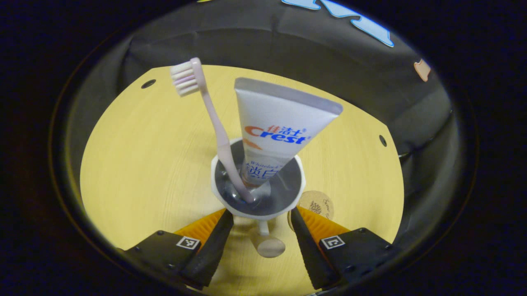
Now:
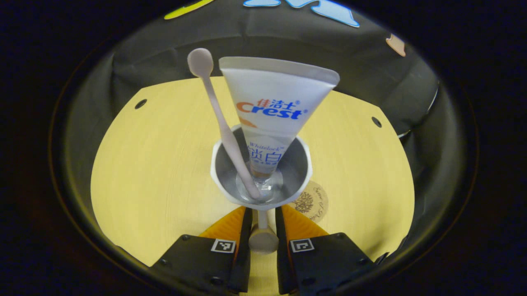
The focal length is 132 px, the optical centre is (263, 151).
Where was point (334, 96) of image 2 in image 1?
[349, 109]
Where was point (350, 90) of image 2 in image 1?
[365, 106]
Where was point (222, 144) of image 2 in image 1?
moved
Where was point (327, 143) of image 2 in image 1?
[340, 156]
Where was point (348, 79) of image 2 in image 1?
[366, 96]
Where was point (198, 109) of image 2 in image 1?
[215, 98]
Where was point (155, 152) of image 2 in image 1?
[159, 139]
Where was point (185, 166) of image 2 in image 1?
[195, 161]
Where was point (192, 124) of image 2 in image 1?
[206, 114]
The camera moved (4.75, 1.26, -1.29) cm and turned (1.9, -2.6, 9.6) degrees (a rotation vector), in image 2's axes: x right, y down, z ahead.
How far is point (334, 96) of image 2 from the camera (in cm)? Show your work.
In image 1: (349, 109)
Lens distortion: too large to triangulate
Estimated depth ~ 44.1 cm
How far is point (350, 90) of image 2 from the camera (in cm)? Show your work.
In image 1: (365, 106)
Lens distortion: too large to triangulate
Estimated depth ~ 45.7 cm
